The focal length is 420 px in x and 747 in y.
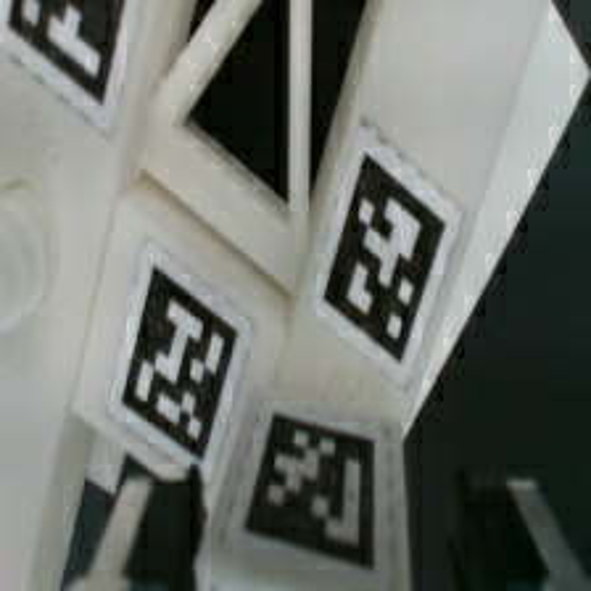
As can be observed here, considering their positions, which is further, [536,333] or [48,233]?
[536,333]

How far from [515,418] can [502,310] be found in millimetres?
33

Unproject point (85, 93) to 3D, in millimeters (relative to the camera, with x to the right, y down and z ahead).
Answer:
(-44, -23, 87)

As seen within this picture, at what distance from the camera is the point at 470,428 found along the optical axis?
0.664 feet

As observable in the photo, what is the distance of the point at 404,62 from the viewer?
0.085 m

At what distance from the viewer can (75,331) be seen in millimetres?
92

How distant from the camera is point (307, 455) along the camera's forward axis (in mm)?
76

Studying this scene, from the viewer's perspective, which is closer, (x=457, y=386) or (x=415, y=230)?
(x=415, y=230)

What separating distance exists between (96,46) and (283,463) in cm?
6.1

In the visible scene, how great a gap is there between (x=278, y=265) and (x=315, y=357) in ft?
0.051

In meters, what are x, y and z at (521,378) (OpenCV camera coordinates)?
(0.106, 0.024, 0.200)

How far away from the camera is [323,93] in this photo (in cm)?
17.6

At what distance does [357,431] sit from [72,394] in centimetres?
6.4

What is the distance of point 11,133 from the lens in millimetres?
88

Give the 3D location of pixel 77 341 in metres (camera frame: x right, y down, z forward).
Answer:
(-0.049, 0.006, 0.093)

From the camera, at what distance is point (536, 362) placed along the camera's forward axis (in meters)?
0.199

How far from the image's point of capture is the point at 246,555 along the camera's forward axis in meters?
0.062

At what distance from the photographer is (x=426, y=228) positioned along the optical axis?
9.0 cm

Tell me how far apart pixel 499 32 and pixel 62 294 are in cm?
9.7

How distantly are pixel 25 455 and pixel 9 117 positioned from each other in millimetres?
43

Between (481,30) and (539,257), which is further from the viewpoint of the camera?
(539,257)
